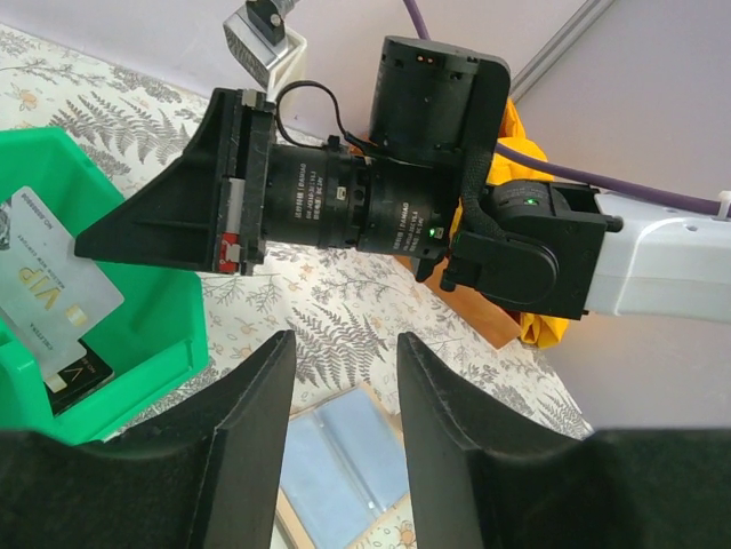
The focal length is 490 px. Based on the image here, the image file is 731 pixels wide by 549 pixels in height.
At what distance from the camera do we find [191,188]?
0.27 metres

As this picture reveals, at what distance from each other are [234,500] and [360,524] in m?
0.33

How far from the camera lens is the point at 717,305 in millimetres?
255

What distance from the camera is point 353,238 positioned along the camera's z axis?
28.0cm

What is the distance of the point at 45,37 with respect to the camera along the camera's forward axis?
1.638ft

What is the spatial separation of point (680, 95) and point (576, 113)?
0.15m

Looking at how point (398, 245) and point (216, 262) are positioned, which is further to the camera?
point (398, 245)

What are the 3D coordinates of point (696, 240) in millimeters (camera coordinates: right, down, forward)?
(163, -17, 244)

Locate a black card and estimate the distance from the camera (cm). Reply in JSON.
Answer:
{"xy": [79, 375], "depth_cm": 29.2}

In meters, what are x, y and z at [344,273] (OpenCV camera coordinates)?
(-0.025, -0.001, 0.570)

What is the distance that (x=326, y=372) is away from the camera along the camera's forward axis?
44.7 cm

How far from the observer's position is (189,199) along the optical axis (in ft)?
0.88

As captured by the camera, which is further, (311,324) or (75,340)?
(311,324)

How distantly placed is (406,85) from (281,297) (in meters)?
0.28

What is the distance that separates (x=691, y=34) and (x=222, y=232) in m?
0.80

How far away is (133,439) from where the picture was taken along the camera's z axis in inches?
2.70

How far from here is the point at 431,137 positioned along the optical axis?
24.8cm

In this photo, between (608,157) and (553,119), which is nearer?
(608,157)
